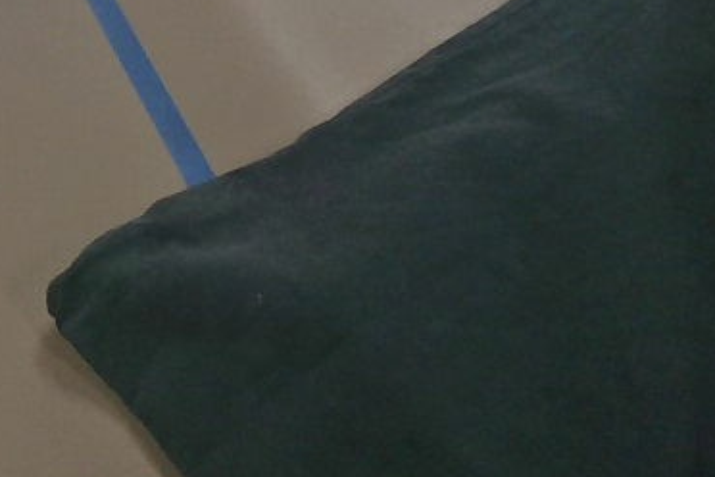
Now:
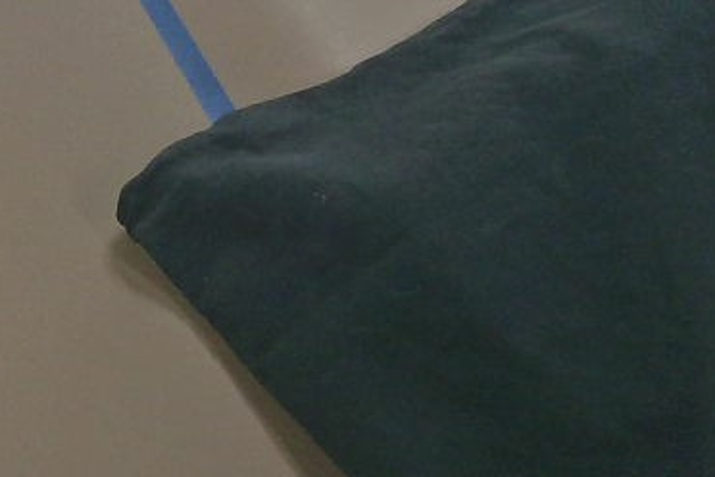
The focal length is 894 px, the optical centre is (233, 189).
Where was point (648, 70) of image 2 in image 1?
[610, 139]
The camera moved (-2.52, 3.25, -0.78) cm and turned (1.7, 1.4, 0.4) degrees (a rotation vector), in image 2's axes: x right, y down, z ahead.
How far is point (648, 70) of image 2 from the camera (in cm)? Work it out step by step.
Match in image 1: (610, 139)
Lens distortion: small
With the camera's turn undone = (610, 139) rotated by (-1.7, -1.4, -0.4) degrees = (584, 163)
Disparity in y = 163 - 70 = 93 px
Pixels from centre = 163 - 189 = -26 px
Depth = (focal length * move down - pixels from centre * move ahead) / disparity = (894 * 3.25 - (-26) * (-0.78)) / 93 = (2905.5 - 20.28) / 93 = 2885.22 / 93 = 31.0 cm
